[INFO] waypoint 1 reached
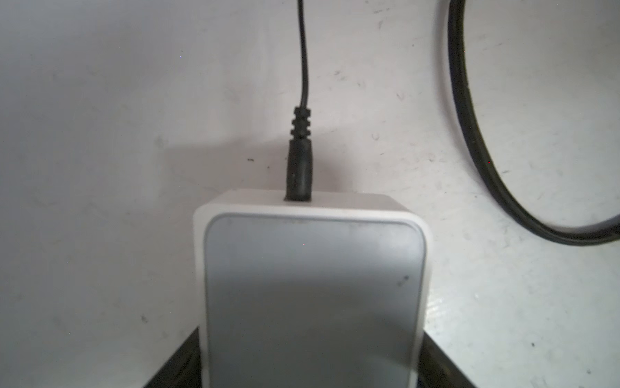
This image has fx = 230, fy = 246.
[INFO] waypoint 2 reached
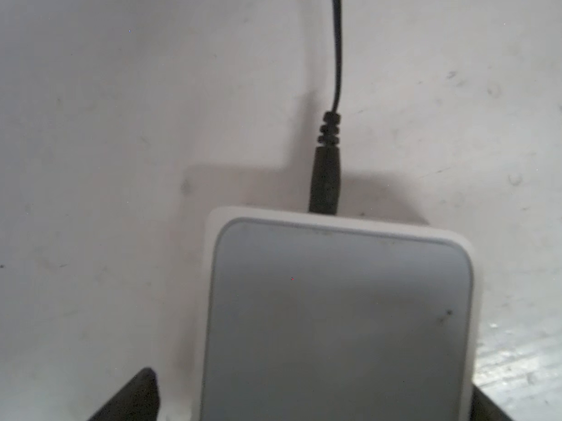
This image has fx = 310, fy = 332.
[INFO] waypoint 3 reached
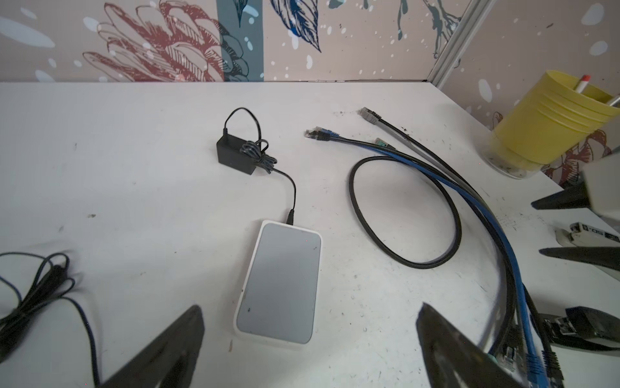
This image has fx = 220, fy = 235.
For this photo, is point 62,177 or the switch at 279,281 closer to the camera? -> switch at 279,281
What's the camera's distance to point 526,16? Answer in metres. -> 0.508
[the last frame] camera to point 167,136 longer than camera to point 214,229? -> yes
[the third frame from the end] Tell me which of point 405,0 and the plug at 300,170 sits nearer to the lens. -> plug at 300,170
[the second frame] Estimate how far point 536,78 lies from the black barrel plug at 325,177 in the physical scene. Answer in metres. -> 0.068
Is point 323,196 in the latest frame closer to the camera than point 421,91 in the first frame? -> no
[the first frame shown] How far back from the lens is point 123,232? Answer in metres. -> 0.102
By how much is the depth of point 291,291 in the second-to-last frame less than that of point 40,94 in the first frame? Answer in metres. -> 0.022
